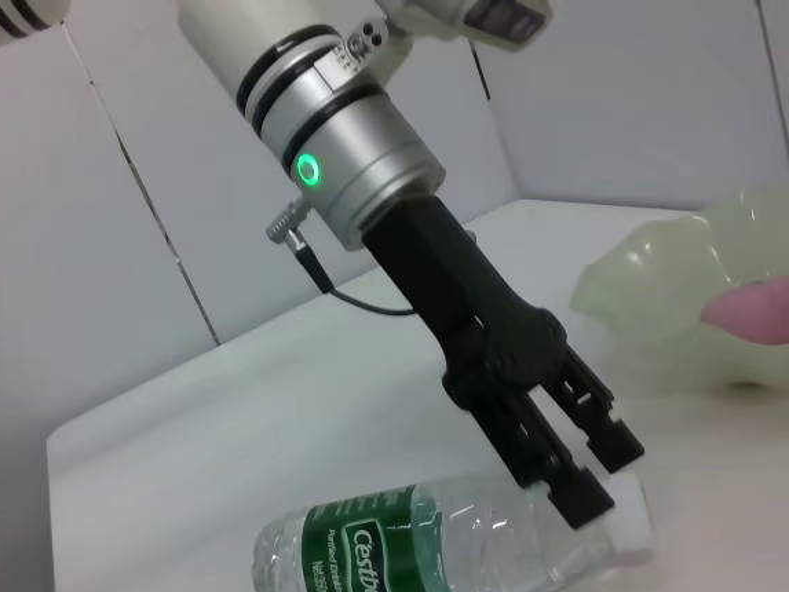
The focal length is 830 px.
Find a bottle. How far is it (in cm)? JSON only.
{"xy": [456, 547], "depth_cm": 36.6}
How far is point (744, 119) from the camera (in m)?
0.66
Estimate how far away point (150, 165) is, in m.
0.88
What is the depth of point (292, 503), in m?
0.54
